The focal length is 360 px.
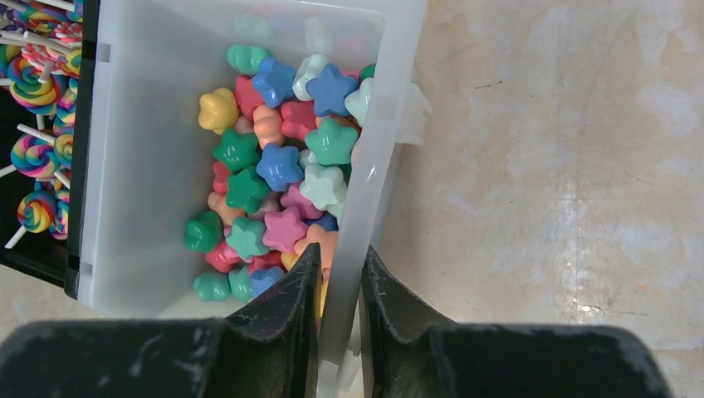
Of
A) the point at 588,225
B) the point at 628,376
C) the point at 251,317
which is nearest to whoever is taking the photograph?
the point at 628,376

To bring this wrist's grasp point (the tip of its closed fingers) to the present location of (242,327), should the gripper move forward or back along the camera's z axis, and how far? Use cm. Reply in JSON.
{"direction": "back", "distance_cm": 8.1}

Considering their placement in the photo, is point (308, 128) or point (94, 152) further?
point (308, 128)

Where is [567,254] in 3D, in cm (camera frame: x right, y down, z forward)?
(10.1, 2.5, 16.8)

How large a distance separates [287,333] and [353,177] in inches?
2.35

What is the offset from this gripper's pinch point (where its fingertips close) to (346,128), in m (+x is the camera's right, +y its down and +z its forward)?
(0.001, -0.054, 0.016)

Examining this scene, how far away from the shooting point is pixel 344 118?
169 mm

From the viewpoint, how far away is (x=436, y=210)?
184 mm

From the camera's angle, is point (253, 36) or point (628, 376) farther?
point (253, 36)

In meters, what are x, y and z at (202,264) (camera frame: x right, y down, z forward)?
(-0.089, 0.038, 0.213)

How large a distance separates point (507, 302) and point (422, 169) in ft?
0.258

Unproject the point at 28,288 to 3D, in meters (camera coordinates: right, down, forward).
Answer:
(-0.260, 0.070, 0.285)

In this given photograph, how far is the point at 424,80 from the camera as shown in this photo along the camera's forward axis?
0.180 m

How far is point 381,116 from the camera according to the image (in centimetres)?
11.0

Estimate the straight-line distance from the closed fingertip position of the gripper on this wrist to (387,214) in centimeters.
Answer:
5.0

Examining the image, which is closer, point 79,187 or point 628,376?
point 628,376

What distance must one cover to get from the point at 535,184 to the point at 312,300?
130mm

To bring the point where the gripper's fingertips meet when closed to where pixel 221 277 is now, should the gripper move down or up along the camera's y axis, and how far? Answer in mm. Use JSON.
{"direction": "down", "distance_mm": 24}

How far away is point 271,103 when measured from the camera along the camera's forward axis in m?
0.179

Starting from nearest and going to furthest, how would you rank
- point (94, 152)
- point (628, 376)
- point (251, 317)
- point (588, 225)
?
point (628, 376), point (251, 317), point (94, 152), point (588, 225)

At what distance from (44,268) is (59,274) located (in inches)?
0.44

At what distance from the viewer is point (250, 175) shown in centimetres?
18.3

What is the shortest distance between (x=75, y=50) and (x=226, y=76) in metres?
0.082

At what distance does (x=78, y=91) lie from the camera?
0.141 m

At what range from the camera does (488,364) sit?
31 millimetres

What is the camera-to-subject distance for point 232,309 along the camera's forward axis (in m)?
0.207

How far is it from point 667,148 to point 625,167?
1.7 centimetres
